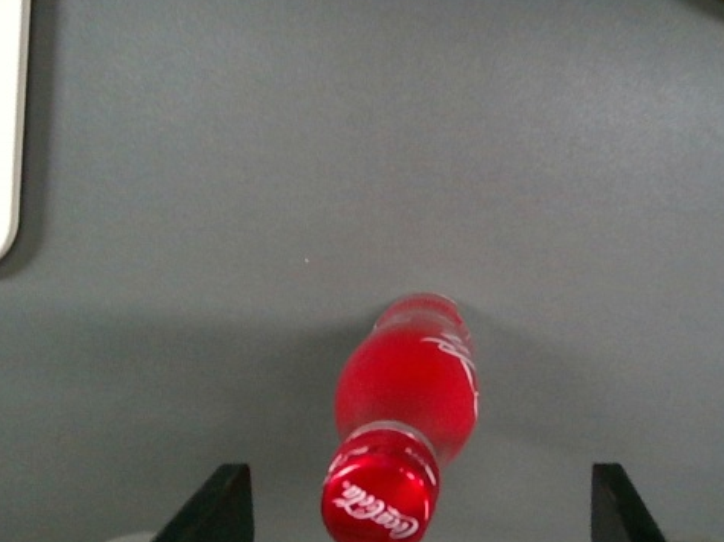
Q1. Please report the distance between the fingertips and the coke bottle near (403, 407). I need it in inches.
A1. 0.9 in in a straight line.

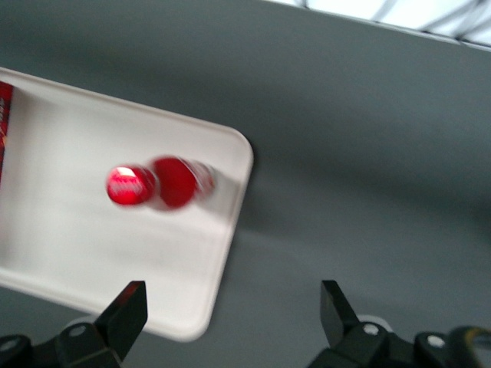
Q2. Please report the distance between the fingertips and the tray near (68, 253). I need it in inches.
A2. 12.4 in in a straight line.

